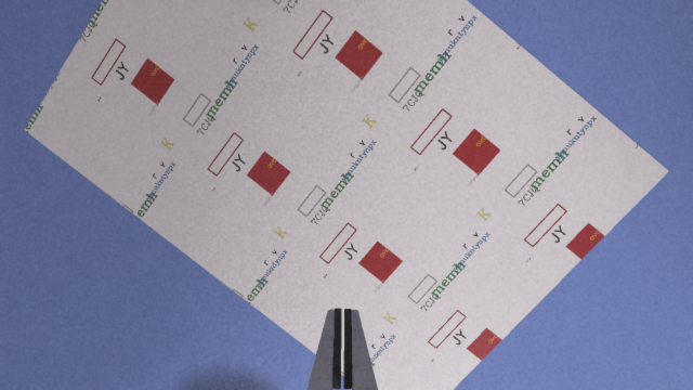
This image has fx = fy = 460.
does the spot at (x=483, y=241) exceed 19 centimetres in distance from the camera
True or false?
true
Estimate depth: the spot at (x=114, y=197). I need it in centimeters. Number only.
27.2
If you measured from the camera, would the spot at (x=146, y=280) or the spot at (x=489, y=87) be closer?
spot at (x=489, y=87)
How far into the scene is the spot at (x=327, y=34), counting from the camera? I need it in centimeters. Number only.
24.5
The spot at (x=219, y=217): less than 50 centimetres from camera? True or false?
true
